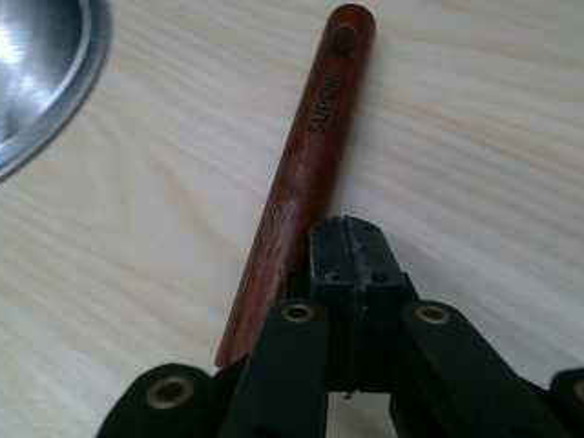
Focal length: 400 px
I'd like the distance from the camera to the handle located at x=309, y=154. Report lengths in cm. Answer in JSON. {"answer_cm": 10.1}
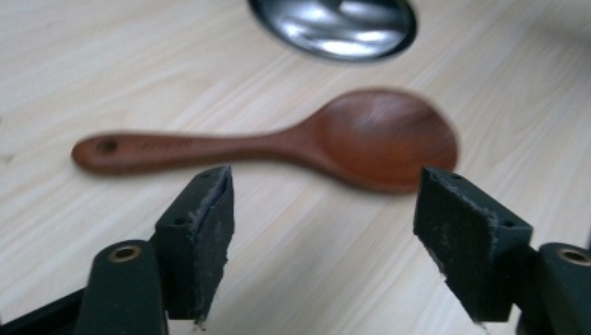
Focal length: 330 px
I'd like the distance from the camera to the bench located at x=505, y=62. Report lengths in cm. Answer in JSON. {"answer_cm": 28.0}
